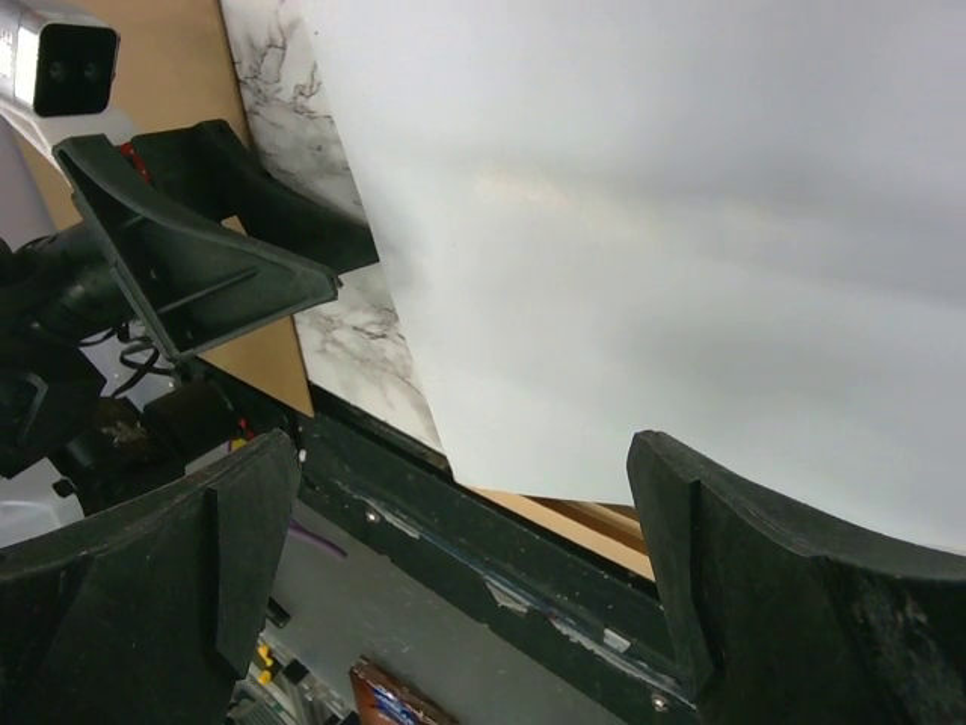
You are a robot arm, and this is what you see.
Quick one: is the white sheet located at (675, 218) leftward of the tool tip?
Nope
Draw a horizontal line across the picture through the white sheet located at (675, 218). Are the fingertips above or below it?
Below
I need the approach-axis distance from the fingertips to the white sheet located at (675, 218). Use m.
0.098
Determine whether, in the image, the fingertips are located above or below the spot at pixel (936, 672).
Above
